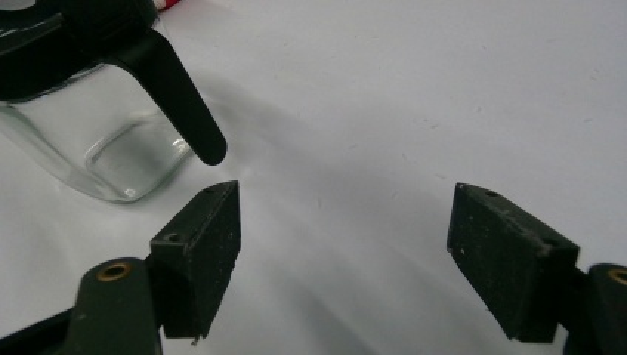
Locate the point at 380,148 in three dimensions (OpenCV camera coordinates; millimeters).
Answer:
(33, -14, 152)

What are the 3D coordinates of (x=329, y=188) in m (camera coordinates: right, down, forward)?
(0.008, 0.005, 0.143)

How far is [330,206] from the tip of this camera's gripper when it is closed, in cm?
2.5

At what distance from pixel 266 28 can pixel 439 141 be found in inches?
6.75

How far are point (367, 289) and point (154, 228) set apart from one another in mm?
99

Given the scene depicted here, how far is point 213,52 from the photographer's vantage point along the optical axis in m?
0.241

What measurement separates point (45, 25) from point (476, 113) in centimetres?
17.3

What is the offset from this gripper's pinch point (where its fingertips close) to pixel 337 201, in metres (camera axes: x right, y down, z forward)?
(0.002, 0.002, 0.026)

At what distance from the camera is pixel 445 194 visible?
0.427 feet

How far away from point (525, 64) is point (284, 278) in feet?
0.544

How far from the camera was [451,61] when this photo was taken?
18.3 cm

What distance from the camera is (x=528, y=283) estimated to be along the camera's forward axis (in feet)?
0.210

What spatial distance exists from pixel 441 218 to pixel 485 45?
0.406 ft

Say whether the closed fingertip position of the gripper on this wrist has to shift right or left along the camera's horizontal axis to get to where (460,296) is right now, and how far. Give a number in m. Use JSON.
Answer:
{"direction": "right", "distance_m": 0.040}

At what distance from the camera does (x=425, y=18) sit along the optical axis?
0.217m

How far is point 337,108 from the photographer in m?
0.176

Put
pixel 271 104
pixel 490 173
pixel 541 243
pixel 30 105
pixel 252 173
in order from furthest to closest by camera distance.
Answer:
pixel 271 104 → pixel 252 173 → pixel 490 173 → pixel 30 105 → pixel 541 243

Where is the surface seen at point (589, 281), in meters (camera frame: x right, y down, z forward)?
(0.052, 0.020, 0.060)

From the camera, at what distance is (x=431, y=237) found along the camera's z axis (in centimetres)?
12.0

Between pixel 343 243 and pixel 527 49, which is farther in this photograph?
pixel 527 49

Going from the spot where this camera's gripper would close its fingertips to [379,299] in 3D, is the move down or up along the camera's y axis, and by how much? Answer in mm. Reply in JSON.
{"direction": "down", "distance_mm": 33}

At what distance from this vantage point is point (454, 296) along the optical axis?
4.15 inches

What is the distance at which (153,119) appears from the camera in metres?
0.149

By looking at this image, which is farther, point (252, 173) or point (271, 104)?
point (271, 104)

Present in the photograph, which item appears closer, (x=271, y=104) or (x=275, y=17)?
(x=271, y=104)

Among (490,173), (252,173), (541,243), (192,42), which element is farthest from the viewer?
(192,42)

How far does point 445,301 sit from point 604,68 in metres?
0.147
